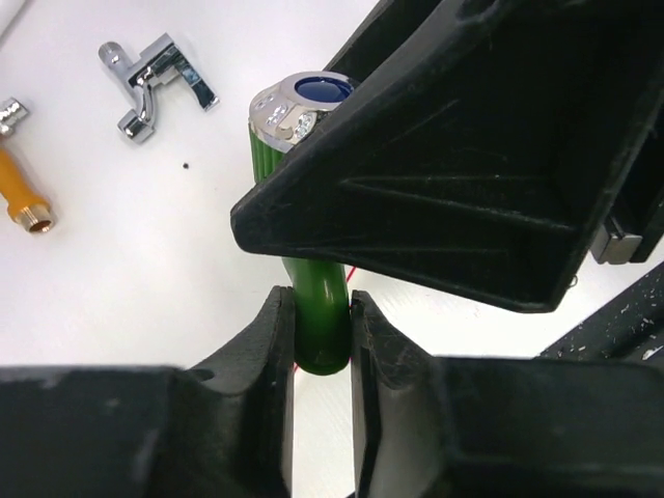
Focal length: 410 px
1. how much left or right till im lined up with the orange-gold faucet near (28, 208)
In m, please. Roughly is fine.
0.23 m left to line up with the orange-gold faucet near (28, 208).
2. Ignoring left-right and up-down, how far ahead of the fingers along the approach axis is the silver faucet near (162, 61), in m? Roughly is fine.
0.24 m forward.
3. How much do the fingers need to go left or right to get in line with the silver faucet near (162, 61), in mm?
My estimate is 130 mm left.
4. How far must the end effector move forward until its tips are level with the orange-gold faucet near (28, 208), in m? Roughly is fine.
About 0.15 m, forward only.
